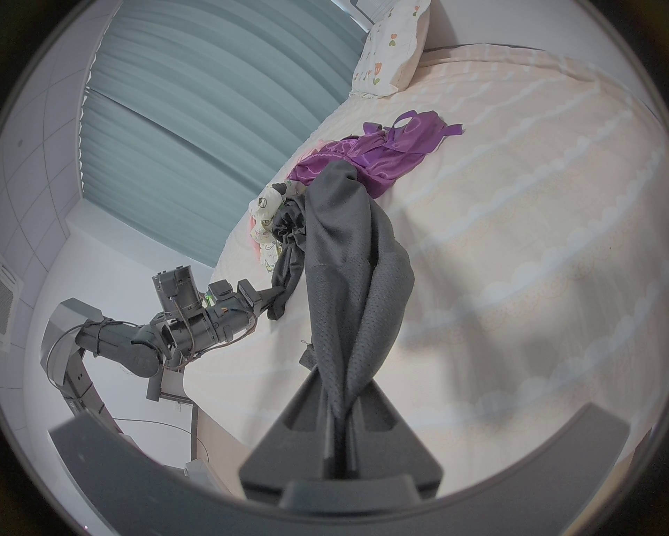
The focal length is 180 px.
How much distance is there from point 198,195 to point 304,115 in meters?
1.40

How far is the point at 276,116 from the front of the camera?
1.11 metres

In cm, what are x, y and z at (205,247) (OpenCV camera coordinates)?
(-186.1, -30.1, 226.8)

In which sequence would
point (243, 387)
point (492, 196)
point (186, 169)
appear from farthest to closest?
1. point (186, 169)
2. point (243, 387)
3. point (492, 196)

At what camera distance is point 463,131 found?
0.19 m

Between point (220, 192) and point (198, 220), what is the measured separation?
1.908 feet

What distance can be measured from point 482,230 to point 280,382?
32.9 centimetres

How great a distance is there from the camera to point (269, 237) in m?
0.42

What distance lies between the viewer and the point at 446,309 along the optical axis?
138 millimetres

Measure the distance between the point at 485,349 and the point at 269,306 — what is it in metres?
0.32

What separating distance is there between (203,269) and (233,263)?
2.27 metres

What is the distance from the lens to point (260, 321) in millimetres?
377

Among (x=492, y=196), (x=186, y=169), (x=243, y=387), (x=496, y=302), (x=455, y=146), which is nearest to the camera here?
(x=496, y=302)

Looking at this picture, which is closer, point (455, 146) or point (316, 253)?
point (316, 253)

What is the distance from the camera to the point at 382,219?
14.6 cm

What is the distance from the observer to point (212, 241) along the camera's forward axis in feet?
7.21

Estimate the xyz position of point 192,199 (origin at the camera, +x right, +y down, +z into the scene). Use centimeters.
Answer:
(-158.5, -77.5, 162.5)

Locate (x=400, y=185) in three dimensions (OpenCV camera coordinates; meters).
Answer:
(0.098, -0.121, 0.240)

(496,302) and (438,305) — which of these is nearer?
(496,302)

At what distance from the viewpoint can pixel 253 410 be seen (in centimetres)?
26.6

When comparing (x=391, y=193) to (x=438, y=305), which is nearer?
(x=438, y=305)

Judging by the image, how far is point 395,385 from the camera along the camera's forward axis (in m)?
0.14

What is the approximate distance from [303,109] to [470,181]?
1.50 metres
